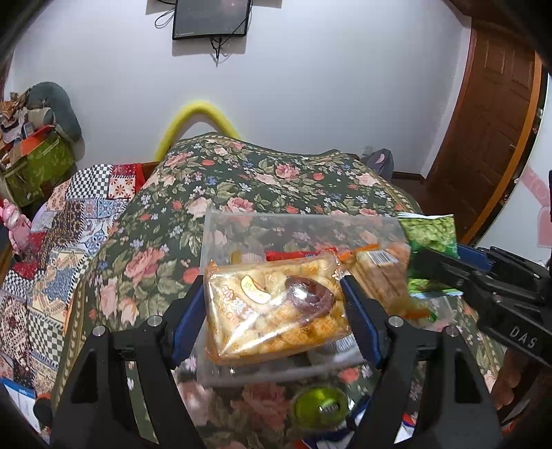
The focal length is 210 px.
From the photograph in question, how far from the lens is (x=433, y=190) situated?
1.701m

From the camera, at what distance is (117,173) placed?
59.1 cm

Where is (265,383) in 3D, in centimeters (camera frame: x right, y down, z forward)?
(-1.1, 15.3, 16.1)

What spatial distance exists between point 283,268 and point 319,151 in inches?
59.16

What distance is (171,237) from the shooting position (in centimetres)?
27.3

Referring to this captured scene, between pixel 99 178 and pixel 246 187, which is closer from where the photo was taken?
pixel 246 187

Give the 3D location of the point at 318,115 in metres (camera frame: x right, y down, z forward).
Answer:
(0.280, -0.715, 1.260)

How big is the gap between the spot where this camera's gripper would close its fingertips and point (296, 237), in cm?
11.2

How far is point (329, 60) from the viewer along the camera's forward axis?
98.7 centimetres

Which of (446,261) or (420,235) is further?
(420,235)

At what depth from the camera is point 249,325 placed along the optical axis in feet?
0.282

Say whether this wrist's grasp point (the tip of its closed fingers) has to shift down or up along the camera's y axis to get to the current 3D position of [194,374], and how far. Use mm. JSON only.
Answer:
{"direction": "down", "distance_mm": 111}

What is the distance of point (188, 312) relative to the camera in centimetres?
7.8

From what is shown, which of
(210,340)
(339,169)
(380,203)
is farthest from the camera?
(339,169)

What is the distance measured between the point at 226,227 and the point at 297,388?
179 mm

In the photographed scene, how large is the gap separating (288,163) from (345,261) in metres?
0.366

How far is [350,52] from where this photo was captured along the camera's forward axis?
0.956 meters

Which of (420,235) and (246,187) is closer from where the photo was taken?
(420,235)

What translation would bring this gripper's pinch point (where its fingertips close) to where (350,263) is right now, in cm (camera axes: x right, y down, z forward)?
(7.8, 0.8, 8.2)

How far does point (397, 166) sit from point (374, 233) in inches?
74.13

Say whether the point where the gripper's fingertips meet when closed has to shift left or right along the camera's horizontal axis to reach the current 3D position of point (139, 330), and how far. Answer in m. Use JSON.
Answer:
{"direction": "left", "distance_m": 0.052}

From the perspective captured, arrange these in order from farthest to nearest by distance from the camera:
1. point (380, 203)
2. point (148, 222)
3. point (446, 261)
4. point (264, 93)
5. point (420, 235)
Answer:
point (264, 93) → point (380, 203) → point (148, 222) → point (420, 235) → point (446, 261)

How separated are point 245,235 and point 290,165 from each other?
0.341m

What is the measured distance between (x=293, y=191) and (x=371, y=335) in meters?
0.388

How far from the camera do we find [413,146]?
5.195 ft

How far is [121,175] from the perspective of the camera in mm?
599

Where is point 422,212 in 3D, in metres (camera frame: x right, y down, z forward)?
(0.343, -0.024, 0.416)
